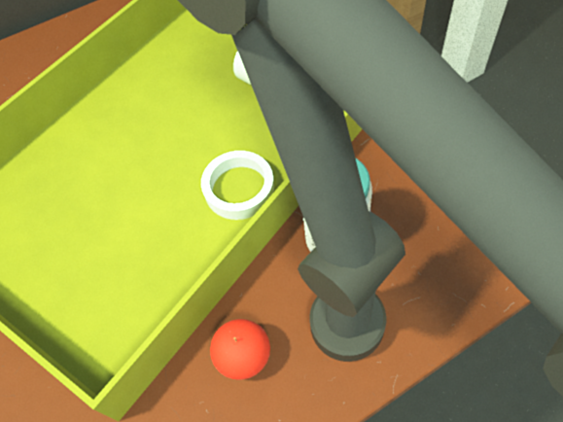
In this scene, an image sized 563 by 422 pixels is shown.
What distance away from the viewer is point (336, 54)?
0.26m

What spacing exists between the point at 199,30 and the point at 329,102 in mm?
658

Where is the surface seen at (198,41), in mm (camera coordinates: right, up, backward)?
(-134, 279, -928)

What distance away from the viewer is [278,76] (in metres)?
0.32

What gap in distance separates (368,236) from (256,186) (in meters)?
0.34

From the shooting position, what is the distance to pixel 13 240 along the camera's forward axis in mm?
764

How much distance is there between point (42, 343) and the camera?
68.8 centimetres

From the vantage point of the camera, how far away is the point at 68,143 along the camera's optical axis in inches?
33.09

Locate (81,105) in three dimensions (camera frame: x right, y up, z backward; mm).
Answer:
(-305, 161, -876)

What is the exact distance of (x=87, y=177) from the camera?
2.647 feet

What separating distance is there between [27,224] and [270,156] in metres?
0.34

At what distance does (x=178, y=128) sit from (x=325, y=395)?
0.44 meters

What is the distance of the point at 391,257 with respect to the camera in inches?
19.14

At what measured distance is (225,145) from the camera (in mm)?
816

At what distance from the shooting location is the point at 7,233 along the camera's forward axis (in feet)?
2.53

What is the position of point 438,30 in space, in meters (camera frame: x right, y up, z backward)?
(0.633, 0.728, -2.200)
